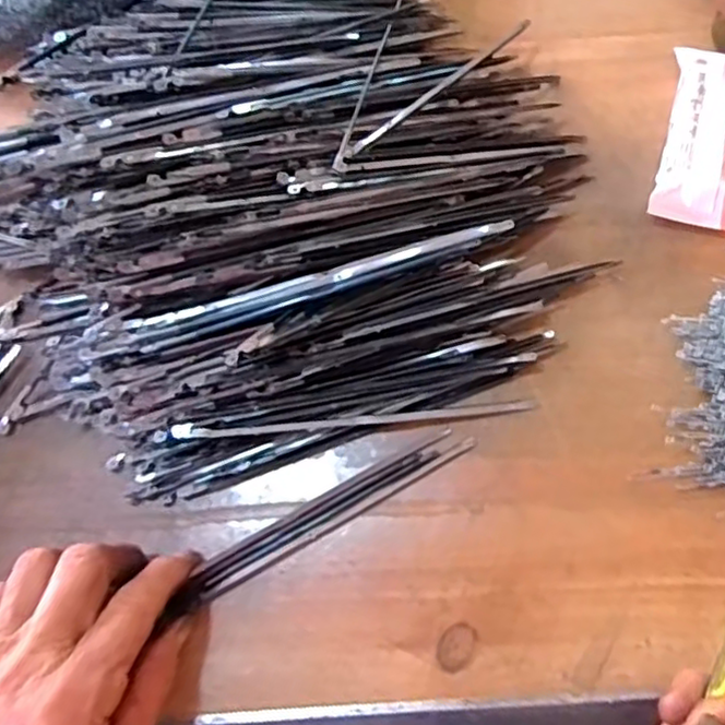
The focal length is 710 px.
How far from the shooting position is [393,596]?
36.8cm

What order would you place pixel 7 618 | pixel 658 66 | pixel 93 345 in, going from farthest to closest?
1. pixel 658 66
2. pixel 93 345
3. pixel 7 618

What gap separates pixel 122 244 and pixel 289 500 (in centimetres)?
15.3

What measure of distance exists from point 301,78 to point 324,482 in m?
0.217

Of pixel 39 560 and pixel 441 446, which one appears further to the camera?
pixel 441 446

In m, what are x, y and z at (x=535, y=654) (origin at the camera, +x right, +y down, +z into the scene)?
(0.083, 0.134, 0.353)

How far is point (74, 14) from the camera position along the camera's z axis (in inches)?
19.20

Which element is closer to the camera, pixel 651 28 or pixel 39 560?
pixel 39 560

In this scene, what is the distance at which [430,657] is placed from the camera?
36.0 cm

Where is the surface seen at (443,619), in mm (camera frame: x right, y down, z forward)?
(41, 119, 362)

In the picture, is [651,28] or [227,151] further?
[651,28]

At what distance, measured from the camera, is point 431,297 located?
0.378 m

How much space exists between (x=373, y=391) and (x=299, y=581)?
3.75 inches

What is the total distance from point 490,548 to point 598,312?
138mm

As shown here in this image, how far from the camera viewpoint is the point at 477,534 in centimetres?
36.9

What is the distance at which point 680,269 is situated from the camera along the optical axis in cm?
38.8

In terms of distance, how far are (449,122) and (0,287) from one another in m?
0.268

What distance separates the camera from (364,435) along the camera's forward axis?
1.279ft

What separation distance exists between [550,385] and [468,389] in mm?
45

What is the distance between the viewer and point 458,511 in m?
0.373

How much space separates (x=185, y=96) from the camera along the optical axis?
0.371 meters

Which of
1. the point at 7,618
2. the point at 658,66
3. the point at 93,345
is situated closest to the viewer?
the point at 7,618

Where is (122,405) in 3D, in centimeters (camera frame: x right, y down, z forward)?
(-11.4, 1.8, 38.3)
